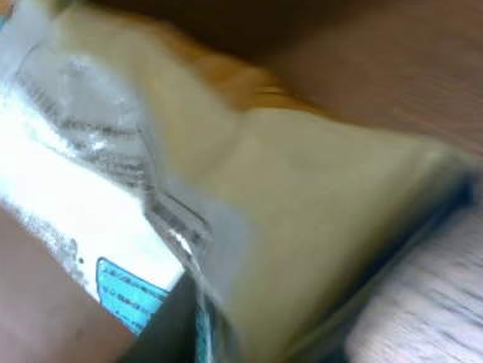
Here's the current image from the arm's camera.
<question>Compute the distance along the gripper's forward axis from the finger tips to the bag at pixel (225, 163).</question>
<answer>approximately 2.0 cm</answer>
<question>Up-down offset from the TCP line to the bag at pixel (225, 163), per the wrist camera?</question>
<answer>up: 2.2 cm</answer>
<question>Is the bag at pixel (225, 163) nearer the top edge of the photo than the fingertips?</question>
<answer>yes</answer>
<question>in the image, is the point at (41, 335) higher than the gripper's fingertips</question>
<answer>no</answer>
